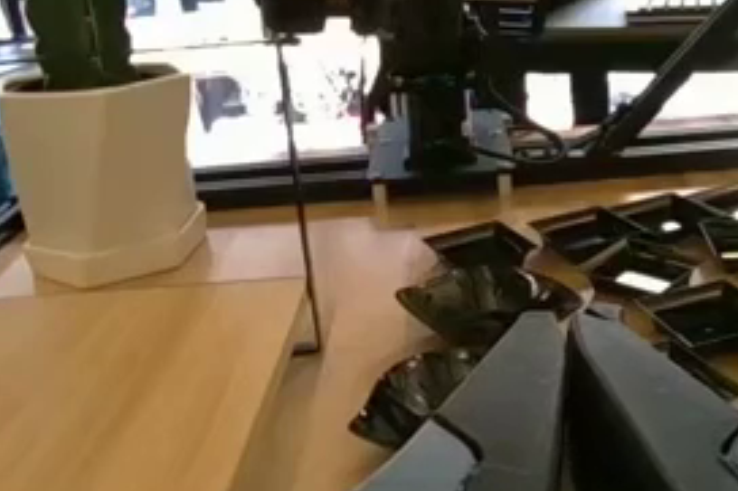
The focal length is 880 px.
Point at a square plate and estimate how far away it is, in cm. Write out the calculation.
Position in the image: (487, 242)
Endpoints: (430, 244), (535, 244)
Size in the image = 535 - 430 = 105 px
Actual size: about 7.4 cm
Depth = focal length * actual size / size in the image = 880 * 7.4 / 105 = 62.0 cm
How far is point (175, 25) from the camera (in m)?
3.19
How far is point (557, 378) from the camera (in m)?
0.08
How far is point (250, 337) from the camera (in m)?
0.44
